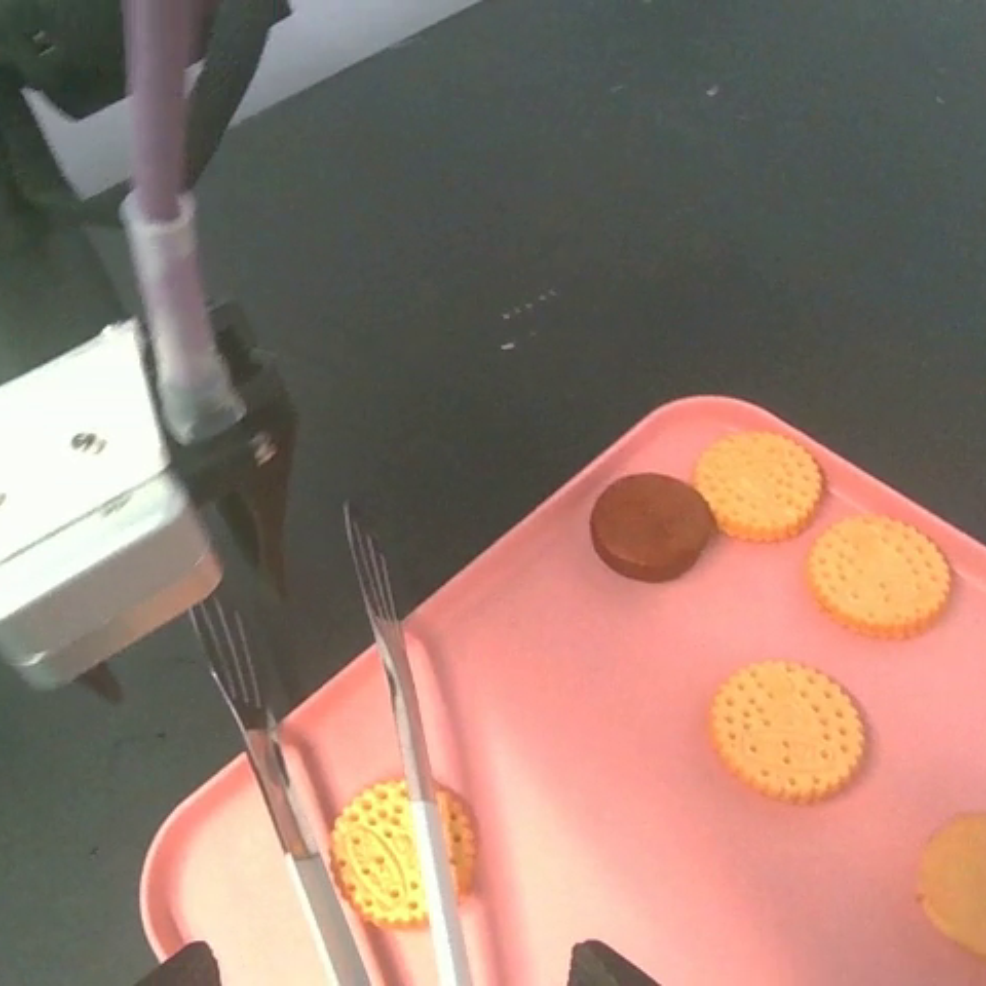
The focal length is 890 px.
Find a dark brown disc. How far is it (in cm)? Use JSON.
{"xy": [654, 526], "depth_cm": 33.8}
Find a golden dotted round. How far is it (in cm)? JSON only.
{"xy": [759, 485], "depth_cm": 34.6}
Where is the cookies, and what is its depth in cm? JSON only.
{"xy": [789, 730], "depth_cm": 29.1}
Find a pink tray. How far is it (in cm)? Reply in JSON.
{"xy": [586, 678], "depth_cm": 32.4}
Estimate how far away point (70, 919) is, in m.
0.308
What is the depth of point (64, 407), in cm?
16.5
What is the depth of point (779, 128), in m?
0.488
